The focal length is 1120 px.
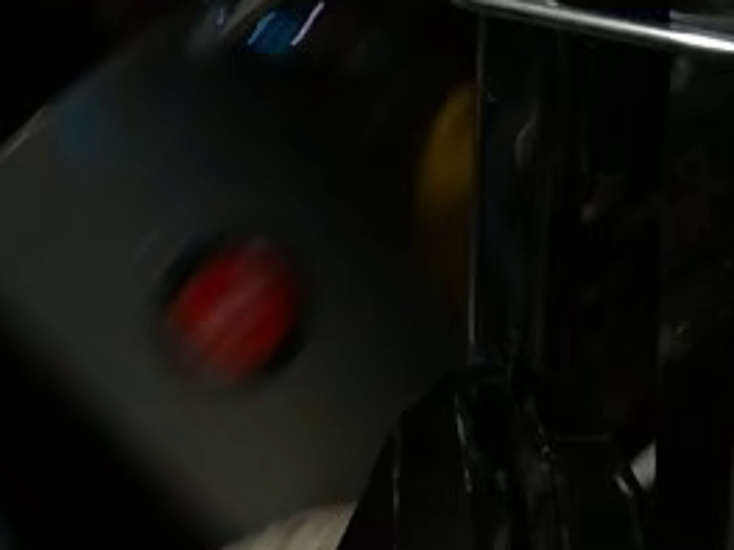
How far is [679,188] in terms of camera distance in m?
0.10

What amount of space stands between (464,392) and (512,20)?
0.111 ft

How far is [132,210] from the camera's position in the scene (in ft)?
1.17

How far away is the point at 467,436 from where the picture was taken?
95 mm

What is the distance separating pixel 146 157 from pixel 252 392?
0.275 ft

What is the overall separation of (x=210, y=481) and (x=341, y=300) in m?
0.08

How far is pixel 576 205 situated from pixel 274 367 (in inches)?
10.68

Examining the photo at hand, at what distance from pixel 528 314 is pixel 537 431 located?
0.02 meters

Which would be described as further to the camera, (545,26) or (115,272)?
(115,272)

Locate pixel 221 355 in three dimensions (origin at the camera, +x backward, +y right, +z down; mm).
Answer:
(-363, -48, 27)

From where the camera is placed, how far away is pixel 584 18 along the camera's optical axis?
0.305 feet

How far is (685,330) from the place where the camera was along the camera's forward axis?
10.0 centimetres

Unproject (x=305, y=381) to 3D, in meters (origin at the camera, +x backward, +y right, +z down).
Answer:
(-0.368, -0.021, 0.036)

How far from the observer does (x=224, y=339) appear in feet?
1.19

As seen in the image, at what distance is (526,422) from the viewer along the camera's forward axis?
3.67 inches

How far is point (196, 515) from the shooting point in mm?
393

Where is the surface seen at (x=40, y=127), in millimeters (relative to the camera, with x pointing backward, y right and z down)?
(-353, -104, -47)

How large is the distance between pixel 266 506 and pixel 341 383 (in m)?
0.05

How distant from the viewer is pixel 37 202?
356 mm

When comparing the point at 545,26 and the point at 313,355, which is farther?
the point at 313,355
